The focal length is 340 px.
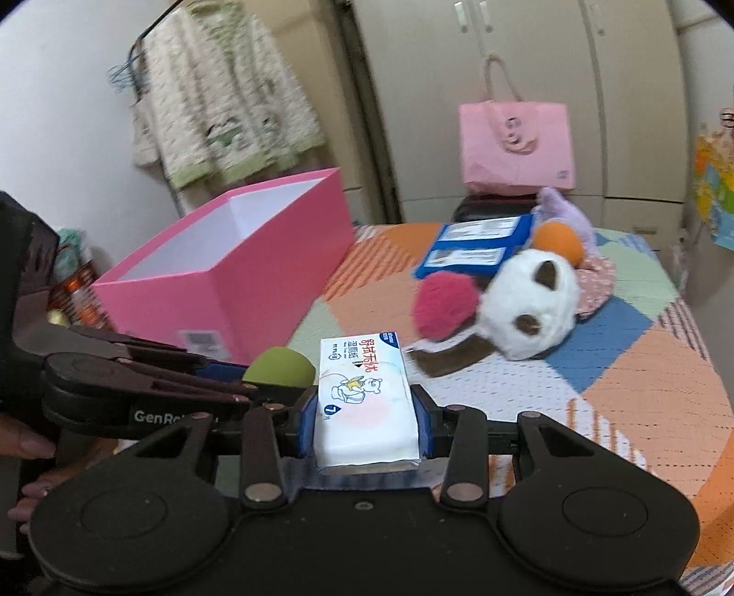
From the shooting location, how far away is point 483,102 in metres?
0.793

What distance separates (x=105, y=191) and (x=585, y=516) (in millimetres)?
1594

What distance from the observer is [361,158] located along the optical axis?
3.979 feet

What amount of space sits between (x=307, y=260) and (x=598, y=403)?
0.992 ft

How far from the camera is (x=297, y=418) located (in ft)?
0.345

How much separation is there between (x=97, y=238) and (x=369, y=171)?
1157 millimetres

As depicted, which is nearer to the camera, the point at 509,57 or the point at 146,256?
the point at 146,256

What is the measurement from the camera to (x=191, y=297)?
9.38 inches

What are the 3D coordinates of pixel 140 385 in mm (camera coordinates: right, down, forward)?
(-79, 24, 102)

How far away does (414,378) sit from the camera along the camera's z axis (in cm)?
25.1

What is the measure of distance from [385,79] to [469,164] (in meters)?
0.389

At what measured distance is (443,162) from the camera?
0.989 metres

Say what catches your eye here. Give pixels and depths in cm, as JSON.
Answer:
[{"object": "white tissue pack", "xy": [364, 389], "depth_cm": 13.6}, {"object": "green sponge", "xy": [280, 364], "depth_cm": 19.3}, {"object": "pink box", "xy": [229, 270], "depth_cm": 24.2}]

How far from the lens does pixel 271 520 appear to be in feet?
0.164

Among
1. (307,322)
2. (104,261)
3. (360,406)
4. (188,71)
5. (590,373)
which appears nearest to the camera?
(360,406)

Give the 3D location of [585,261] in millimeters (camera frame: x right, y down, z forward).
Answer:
(198, -50, 255)

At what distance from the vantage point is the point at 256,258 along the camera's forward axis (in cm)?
27.3

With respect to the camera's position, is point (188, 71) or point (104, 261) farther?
point (104, 261)
